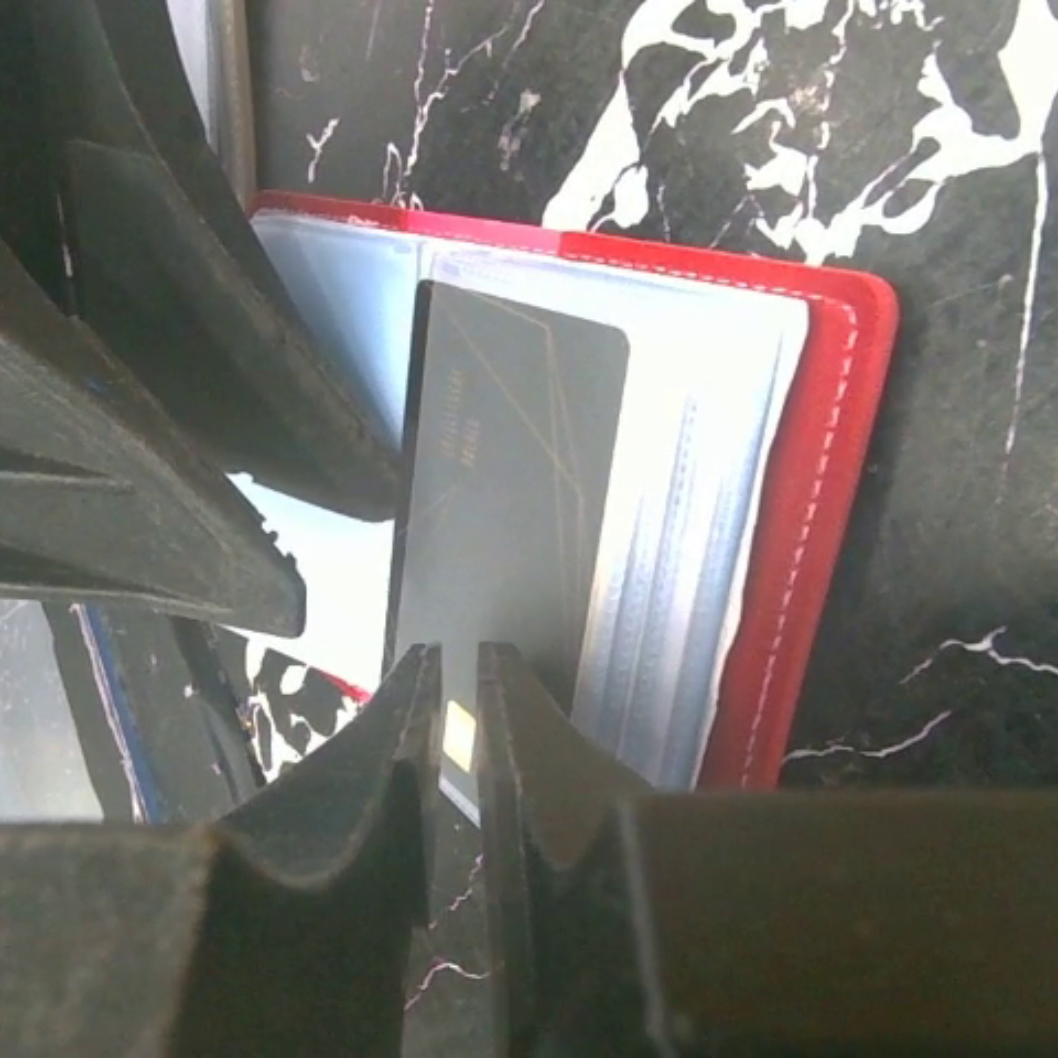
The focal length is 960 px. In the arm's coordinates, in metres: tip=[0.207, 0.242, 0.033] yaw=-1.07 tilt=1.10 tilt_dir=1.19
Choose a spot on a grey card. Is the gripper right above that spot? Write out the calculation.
Grey card: at (505, 474)
Going straight down, the gripper lands at: (564, 640)
Error right in the picture ≈ 0.001 m
Error up in the picture ≈ 0.029 m
Picture right, in the arm's axes = (cos(yaw), sin(yaw)) = (cos(-1.07), sin(-1.07)) = (0.480, -0.877)
Picture up, in the arm's axes = (-sin(yaw), cos(yaw)) = (0.877, 0.480)
Move = error right * picture right + error up * picture up = 0.001 * (0.480, -0.877) + 0.029 * (0.877, 0.480) = (0.026, 0.013) m
New position = tip + move = (0.207, 0.242) + (0.026, 0.013) = (0.233, 0.255) m
Distance to move = sqrt(0.026^2 + 0.013^2) = 0.029 m
Lined up (within 0.02 m)? 0.029 >= 0.02, so no
